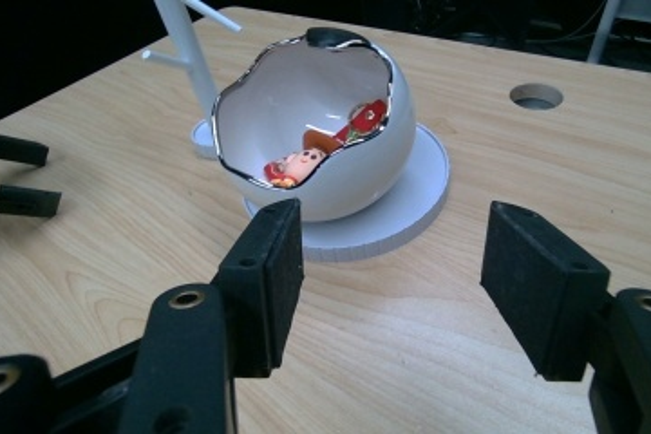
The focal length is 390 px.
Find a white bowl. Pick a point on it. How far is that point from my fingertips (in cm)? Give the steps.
Where the fingertips would meet: pixel (392, 239), depth: about 11.2 cm
White bowl: pixel (320, 73), depth: about 30.2 cm
Forward = object depth - fingertip depth = 30.2 - 11.2 = 19.0 cm
Right of the fingertips: about -4.0 cm
Down from the fingertips: about -11.7 cm
Total distance = sqrt(forward^2 + right^2 + down^2) = sqrt(19.0^2 + (-4.0)^2 + (-11.7)^2) = 22.7 cm
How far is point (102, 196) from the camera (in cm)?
35.4
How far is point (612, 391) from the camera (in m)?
0.07
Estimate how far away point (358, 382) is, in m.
0.22
